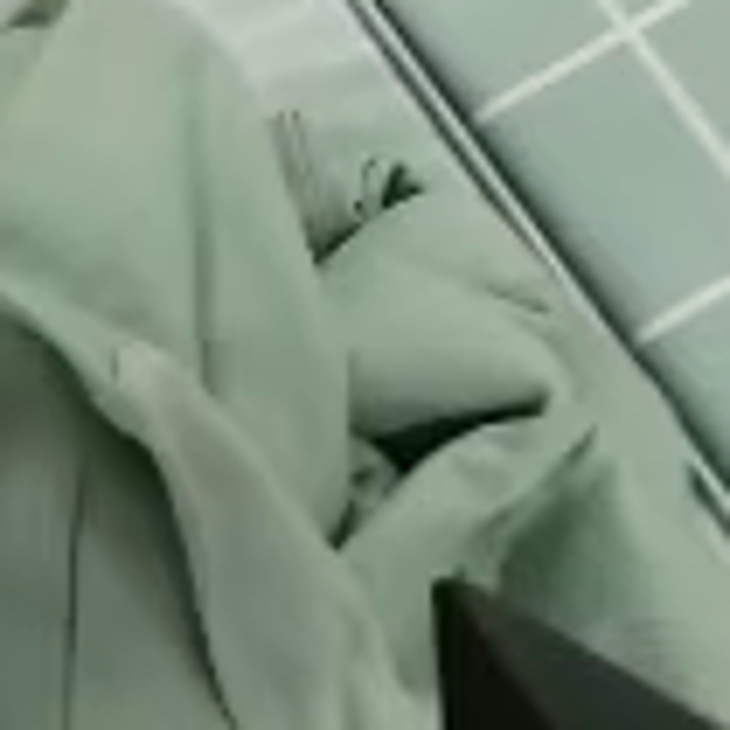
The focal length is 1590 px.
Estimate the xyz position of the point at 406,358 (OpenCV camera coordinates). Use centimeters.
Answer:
(0.7, -0.1, 28.1)

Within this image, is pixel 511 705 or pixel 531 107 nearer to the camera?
pixel 511 705

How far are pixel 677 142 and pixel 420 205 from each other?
52mm

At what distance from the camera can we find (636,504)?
0.941ft

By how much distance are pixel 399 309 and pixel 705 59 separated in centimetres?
8.3

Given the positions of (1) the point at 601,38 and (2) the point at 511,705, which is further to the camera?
(1) the point at 601,38

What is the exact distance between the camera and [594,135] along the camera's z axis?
313mm

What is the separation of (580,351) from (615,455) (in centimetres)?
2.0

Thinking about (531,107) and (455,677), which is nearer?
(455,677)

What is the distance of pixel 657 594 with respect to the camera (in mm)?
286

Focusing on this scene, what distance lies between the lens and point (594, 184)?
0.310 meters

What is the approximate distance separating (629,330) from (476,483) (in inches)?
2.05

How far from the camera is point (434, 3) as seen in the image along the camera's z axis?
0.321 metres

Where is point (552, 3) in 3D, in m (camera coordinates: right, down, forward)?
(0.037, -0.072, 0.320)

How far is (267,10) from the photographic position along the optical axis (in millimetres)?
321

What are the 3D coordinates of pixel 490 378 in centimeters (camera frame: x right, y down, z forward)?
(2.1, 0.2, 27.9)

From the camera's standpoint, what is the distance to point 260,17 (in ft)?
1.053

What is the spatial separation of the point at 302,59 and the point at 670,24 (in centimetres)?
7.2

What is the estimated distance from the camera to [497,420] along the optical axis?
282mm

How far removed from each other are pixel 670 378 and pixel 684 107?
0.053 m

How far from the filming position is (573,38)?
0.318 metres
